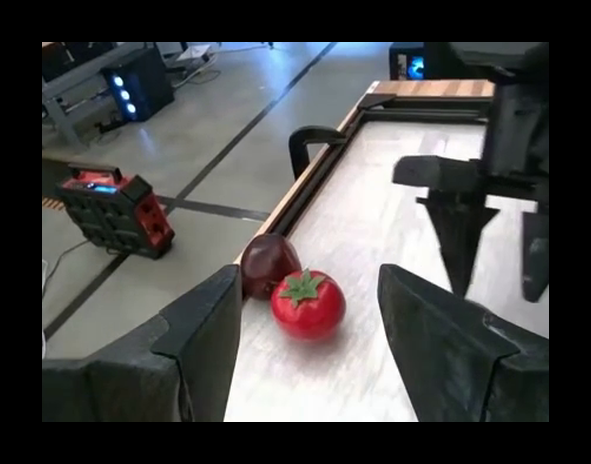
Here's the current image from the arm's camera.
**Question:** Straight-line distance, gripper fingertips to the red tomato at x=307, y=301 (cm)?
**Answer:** 24.8 cm

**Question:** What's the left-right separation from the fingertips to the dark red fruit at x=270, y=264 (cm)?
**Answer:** left: 1.6 cm

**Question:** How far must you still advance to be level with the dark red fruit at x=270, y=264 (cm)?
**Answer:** 26.6 cm

